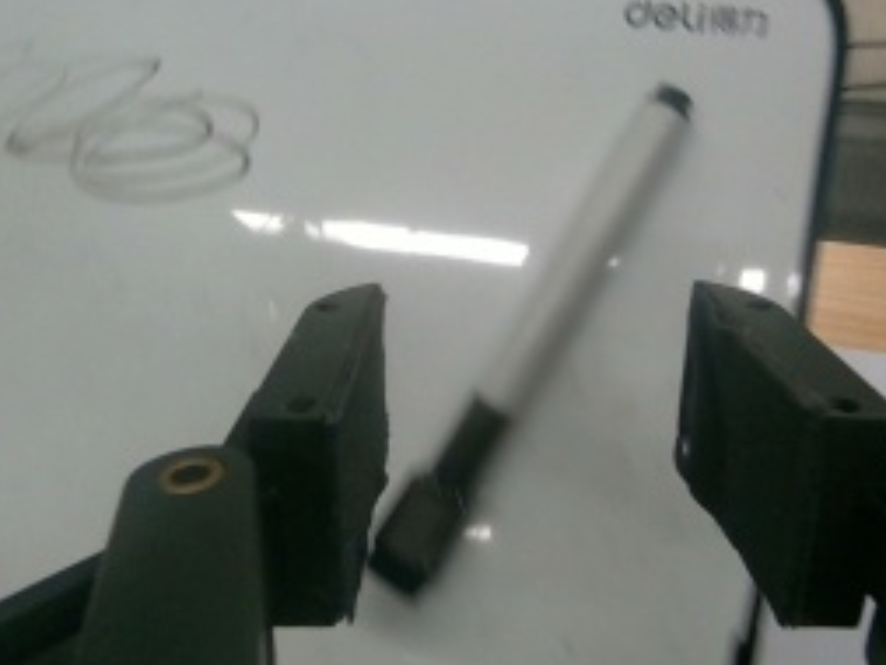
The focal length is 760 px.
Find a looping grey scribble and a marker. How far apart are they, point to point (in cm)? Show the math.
Looping grey scribble: at (40, 120), depth ≈ 19.9 cm
Marker: at (551, 316), depth ≈ 16.2 cm
Difference in the image plane ≈ 14.0 cm
Depth difference = 19.9 − 16.2 = 3.7 cm
Distance = √(difference in the image plane² + depth difference²) = √(14.0² + 3.7²) = 14.5 cm
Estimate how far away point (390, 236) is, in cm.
17.6
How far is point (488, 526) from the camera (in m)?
0.165
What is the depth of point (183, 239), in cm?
18.8
